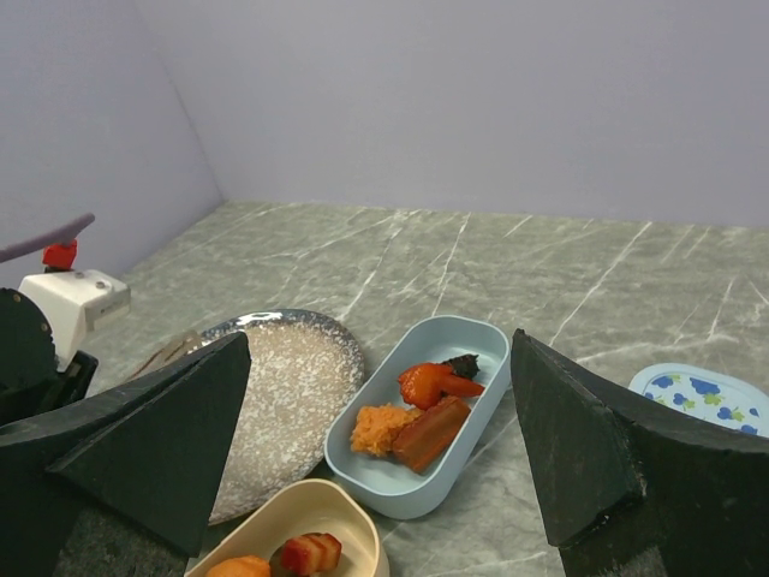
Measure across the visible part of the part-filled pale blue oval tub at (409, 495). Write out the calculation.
True size ≈ 10.8 cm
Edge pixels: (369, 378), (477, 444)
Size in the image = √((477 − 369)² + (444 − 378)²) = 127 px
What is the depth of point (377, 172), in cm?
76.1
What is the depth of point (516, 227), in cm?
64.7
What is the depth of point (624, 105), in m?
0.532
